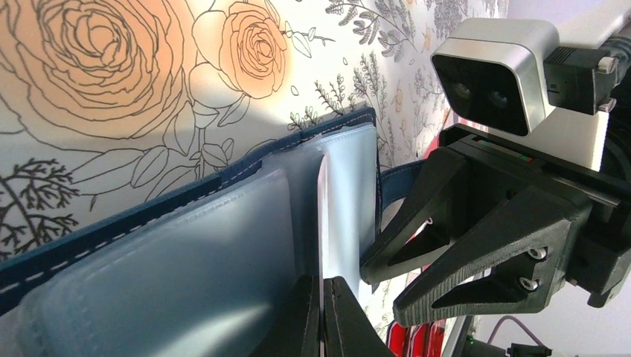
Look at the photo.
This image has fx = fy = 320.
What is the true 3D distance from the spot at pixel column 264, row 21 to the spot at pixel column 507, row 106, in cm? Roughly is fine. 10
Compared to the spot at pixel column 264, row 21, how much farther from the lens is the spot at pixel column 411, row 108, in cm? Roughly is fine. 12
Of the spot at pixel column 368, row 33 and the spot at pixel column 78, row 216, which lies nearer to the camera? spot at pixel column 78, row 216
